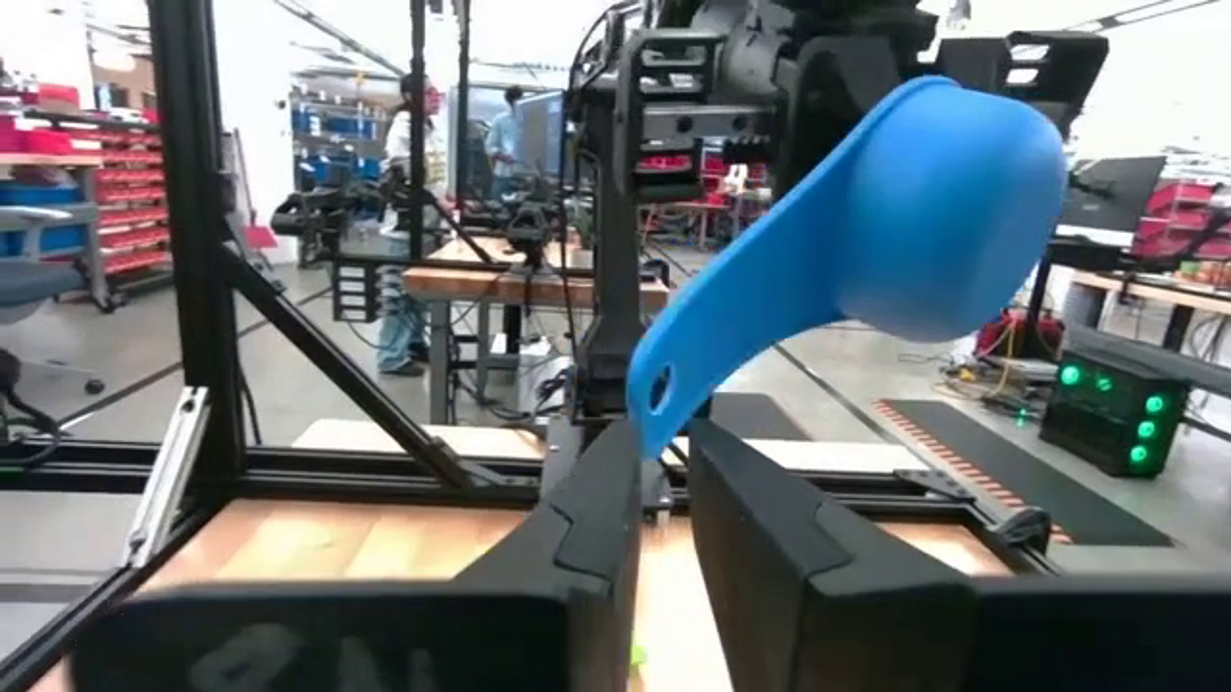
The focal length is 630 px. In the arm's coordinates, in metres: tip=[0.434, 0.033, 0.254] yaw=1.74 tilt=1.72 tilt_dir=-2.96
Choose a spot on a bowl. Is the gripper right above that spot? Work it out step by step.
Bowl: at (943, 193)
Where the gripper would land: below the picture
Error right in the picture ≈ 0.057 m
Error up in the picture ≈ 0.035 m
Picture right, in the arm's axes = (cos(yaw), sin(yaw)) = (cos(1.74), sin(1.74)) = (-0.168, 0.986)
Picture up, in the arm's axes = (-sin(yaw), cos(yaw)) = (-0.986, -0.168)
Move = error right × picture right + error up × picture up = 0.057 × (-0.168, 0.986) + 0.035 × (-0.986, -0.168) = (-0.044, 0.050) m
Goal = tip + move = (0.434, 0.033) + (-0.044, 0.050) = (0.390, 0.083) m
Length of the move = √((-0.044)² + 0.050²) = 0.067 m
Lined up (within 0.02 m)? 0.067 ≥ 0.02, so no
